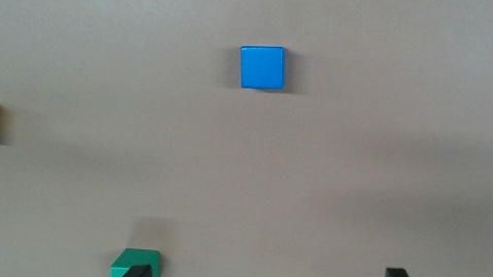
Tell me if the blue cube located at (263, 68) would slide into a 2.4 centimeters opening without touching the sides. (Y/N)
N

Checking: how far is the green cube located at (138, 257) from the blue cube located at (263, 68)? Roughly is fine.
Roughly 33 centimeters

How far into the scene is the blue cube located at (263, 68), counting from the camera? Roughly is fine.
Roughly 46 centimeters

